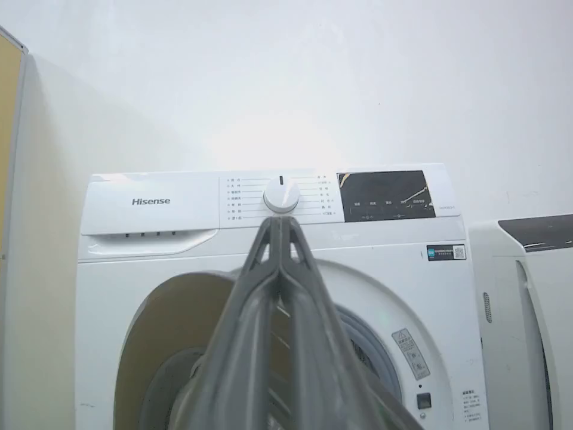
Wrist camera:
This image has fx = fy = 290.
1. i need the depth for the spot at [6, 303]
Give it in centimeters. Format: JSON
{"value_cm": 83.7}
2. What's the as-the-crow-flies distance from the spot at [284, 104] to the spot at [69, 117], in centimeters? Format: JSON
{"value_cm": 68.8}
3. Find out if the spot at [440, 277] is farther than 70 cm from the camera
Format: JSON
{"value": false}
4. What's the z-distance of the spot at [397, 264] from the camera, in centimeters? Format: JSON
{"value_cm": 45.1}
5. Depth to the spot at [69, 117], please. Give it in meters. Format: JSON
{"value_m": 0.896}
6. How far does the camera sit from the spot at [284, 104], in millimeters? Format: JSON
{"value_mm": 927}
